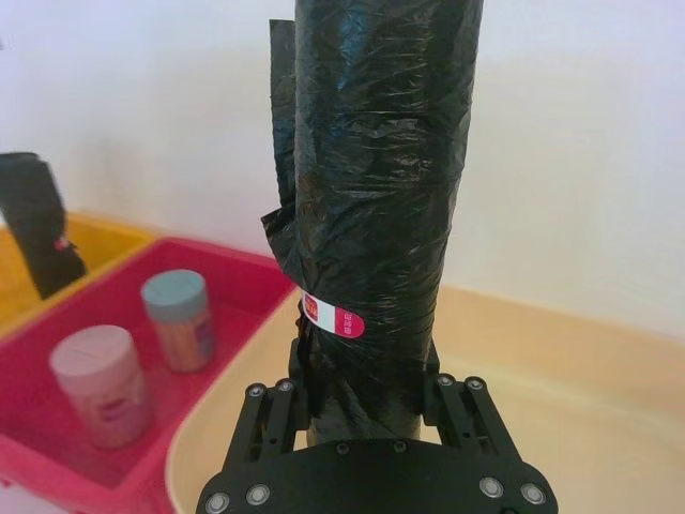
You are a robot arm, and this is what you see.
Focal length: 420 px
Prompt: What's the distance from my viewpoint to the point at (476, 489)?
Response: approx. 9.9 cm

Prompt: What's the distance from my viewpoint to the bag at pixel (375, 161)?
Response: approx. 10.7 cm

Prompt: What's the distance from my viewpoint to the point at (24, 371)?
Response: approx. 32.5 cm

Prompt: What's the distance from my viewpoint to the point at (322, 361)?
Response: approx. 14.5 cm

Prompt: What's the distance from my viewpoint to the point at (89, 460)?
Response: approx. 30.4 cm

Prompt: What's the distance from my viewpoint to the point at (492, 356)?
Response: approx. 38.4 cm

